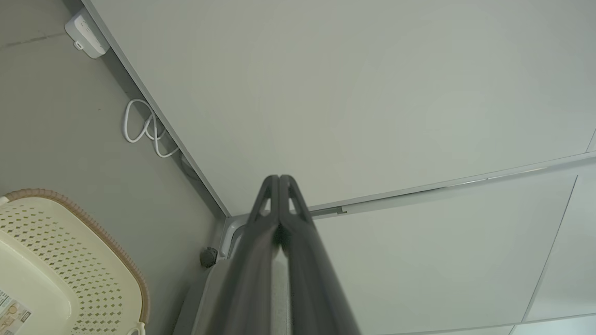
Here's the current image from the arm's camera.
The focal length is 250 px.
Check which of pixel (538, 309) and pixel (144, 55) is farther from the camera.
Pixel (538, 309).

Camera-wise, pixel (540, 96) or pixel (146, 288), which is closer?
Pixel (146, 288).

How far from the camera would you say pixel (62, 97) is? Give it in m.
0.510 m.

